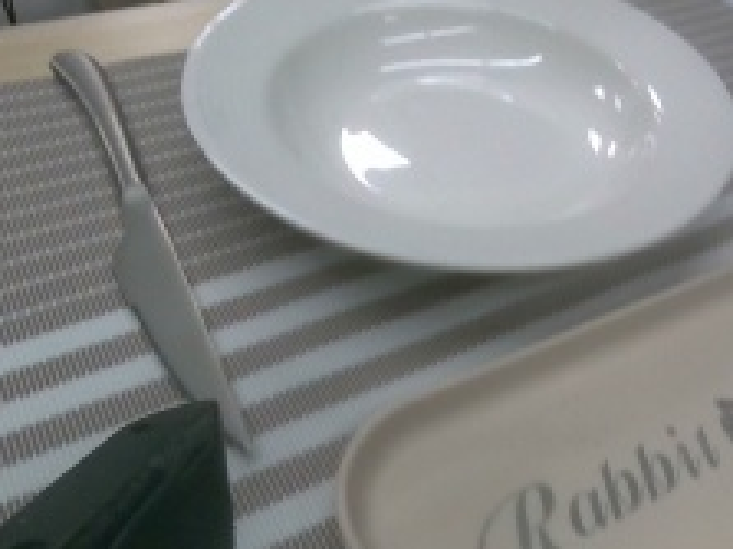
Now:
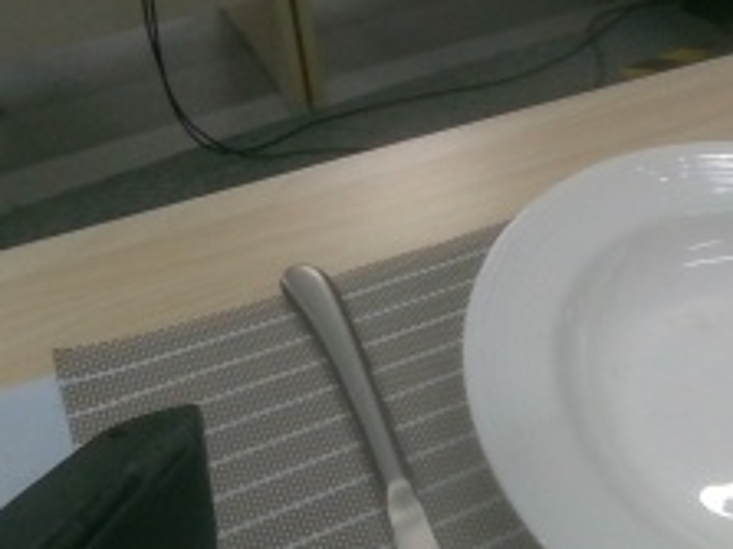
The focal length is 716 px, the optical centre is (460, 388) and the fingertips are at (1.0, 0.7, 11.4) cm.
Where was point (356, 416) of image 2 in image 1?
[106, 151]
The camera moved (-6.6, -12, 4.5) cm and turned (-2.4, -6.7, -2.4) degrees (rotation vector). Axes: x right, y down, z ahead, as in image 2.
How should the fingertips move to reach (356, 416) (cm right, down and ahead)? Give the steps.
Same point in image 1: (106, 151)
Lens distortion: small
Without the rotation = (106, 151) rotated by (2.4, 6.7, 2.4) degrees = (211, 117)
Parallax in y = 117 - 416 = -299 px
Pixels from centre = 117 - 388 = -271 px
Depth = (focal length × move down - pixels from centre × move ahead) / parallax = (716 × (-12) - (-271) × 4.5) / (-299) = (-8592 - (-1219.5)) / (-299) = -7372.5 / (-299) = 24.7 cm
Right of the camera = (x - centre x) × depth / focal length = (356 - 460) × 24.7 / 716 = -3.6 cm
Down from the camera = (y - centre y) × depth / focal length = (416 - 388) × 24.7 / 716 = 1.0 cm
From the fingertips = (right, down, depth) - fingertips = (-3.6, 1.0, 24.7) - (1.0, 0.7, 11.4) = (-4.6, 0.3, 13.3) cm
Between the fingers? no
